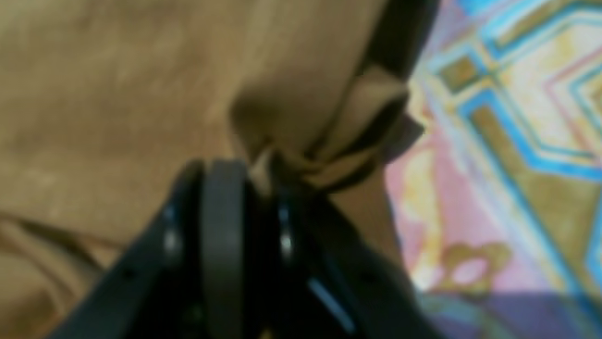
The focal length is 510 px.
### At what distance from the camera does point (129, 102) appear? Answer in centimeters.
About 12.2 centimeters.

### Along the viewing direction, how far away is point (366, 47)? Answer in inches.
About 4.5 inches.

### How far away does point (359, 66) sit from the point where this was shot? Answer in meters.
About 0.113 meters.

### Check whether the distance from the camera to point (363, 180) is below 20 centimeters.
Yes.

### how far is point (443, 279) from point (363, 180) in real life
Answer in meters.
About 0.030 meters.

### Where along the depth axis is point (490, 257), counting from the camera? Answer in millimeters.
About 118 millimeters.

